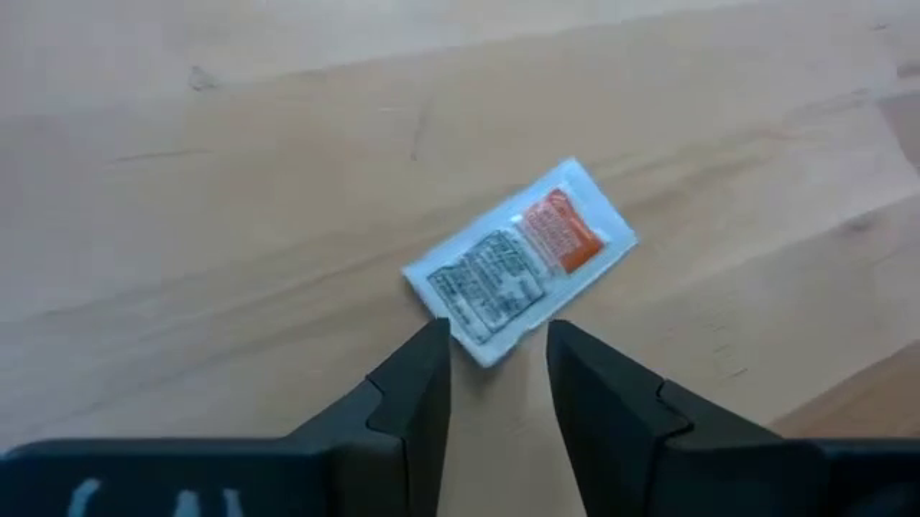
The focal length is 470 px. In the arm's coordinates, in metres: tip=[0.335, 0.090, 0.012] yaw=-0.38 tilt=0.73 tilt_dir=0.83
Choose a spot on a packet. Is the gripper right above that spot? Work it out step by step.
Packet: at (521, 259)
Spot straight below the gripper: (496, 348)
Offset right in the image ≈ 0.007 m
Offset up in the image ≈ 0.024 m
Image right, in the arm's axes = (cos(yaw), sin(yaw)) = (cos(-0.38), sin(-0.38)) = (0.929, -0.371)
Image up, in the arm's axes = (-sin(yaw), cos(yaw)) = (0.371, 0.929)
Move = offset right × image right + offset up × image up = 0.007 × (0.929, -0.371) + 0.024 × (0.371, 0.929) = (0.015, 0.020) m
Target = tip + move = (0.335, 0.090) + (0.015, 0.020) = (0.350, 0.110) m
Distance to move = √(0.015² + 0.020²) = 0.025 m
Lined up (within 0.02 m)? 0.025 ≥ 0.02, so no
